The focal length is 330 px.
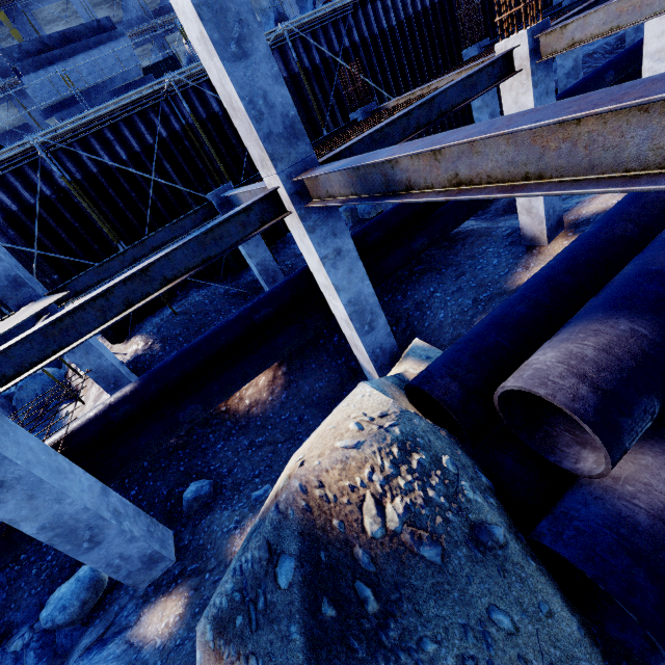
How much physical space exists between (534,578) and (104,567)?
5.39m

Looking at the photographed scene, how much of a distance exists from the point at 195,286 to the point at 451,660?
1295 cm

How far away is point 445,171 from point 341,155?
2825 millimetres

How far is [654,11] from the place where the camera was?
448 centimetres

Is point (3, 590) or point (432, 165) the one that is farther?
point (3, 590)

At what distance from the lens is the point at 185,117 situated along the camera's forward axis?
446 inches

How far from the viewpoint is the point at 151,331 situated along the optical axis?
37.0 feet

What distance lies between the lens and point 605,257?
404cm

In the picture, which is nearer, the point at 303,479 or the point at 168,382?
the point at 303,479

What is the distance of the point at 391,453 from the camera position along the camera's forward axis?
7.79 feet

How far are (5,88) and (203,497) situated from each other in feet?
116

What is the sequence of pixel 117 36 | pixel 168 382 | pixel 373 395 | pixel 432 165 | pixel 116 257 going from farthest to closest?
pixel 117 36, pixel 116 257, pixel 168 382, pixel 373 395, pixel 432 165

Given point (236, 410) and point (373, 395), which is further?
point (236, 410)

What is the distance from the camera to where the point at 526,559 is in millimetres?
2568

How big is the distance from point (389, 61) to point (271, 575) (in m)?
18.0

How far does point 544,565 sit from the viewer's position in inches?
116

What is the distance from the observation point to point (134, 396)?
647 cm

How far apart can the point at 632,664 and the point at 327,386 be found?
20.6 ft

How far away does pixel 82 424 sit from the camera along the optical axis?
20.6ft

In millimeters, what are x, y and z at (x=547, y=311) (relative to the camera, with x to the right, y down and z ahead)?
(2429, -241, 3764)

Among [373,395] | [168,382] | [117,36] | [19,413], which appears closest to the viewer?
[373,395]

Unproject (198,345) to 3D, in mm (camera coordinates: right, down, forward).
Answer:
(-2754, 268, 6859)

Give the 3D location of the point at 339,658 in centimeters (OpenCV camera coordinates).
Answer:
(4, 186, 190)
